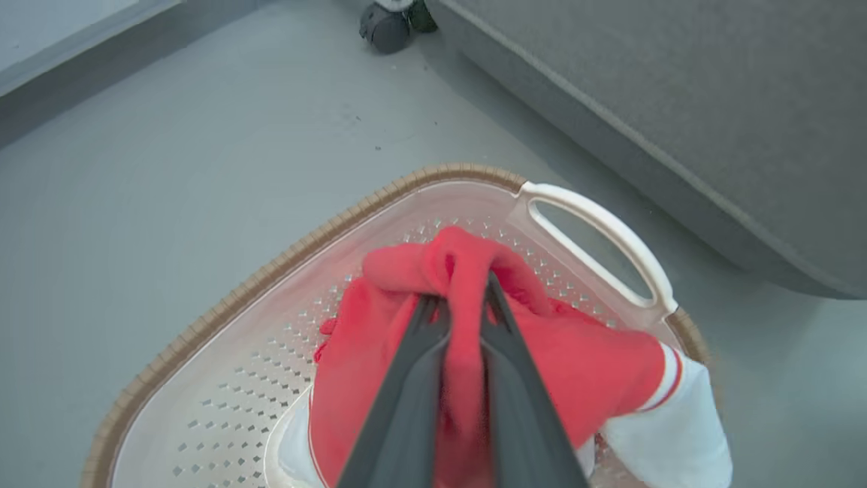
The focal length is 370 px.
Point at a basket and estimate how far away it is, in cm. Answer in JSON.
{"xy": [172, 478], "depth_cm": 19.4}
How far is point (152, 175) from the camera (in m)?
0.40
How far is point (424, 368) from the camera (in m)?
0.07
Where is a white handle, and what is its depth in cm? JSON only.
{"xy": [657, 307], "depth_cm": 20.8}
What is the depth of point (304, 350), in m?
0.27
